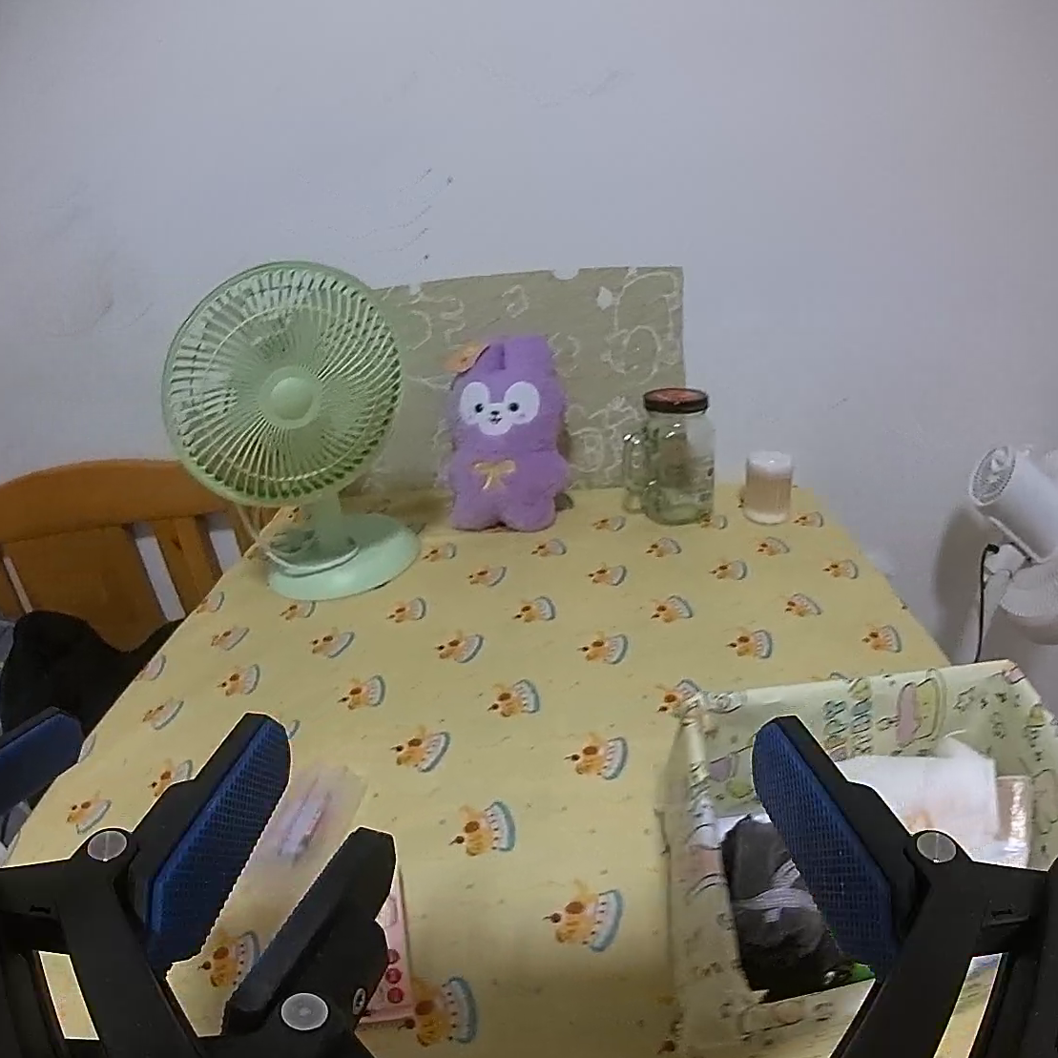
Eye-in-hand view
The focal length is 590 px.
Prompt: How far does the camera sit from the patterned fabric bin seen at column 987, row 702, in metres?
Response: Its depth is about 0.236 m.

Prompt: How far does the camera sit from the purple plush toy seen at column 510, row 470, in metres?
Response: Its depth is about 0.622 m.

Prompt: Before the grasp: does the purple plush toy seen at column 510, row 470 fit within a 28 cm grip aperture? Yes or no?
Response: yes

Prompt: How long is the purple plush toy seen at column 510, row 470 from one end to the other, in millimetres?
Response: 218 mm or so.

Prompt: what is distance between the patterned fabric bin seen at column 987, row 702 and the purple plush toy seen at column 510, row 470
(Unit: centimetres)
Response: approx 49.6 cm

